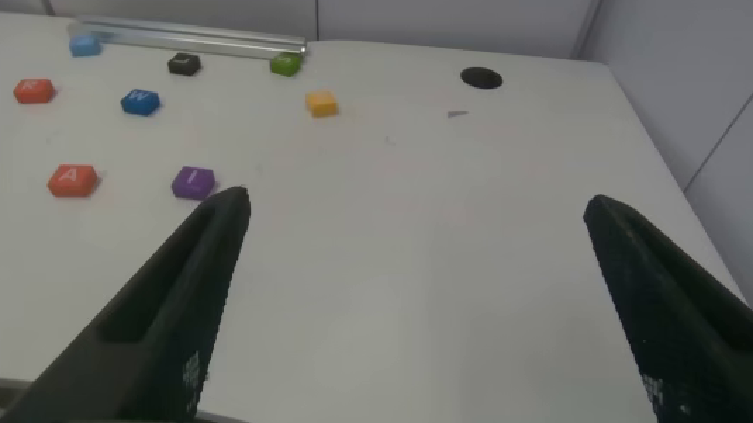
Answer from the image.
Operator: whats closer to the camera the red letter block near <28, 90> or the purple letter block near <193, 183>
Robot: the purple letter block
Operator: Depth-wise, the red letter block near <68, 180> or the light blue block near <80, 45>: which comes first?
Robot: the red letter block
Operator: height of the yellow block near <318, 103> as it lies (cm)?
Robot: 2 centimetres
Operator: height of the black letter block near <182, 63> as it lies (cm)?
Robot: 2 centimetres
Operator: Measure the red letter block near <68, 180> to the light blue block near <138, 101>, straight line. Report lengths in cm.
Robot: 14 centimetres
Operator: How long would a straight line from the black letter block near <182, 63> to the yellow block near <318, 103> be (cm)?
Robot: 19 centimetres
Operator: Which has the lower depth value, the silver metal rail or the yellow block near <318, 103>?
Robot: the yellow block
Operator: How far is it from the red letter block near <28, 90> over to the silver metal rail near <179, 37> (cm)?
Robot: 19 centimetres
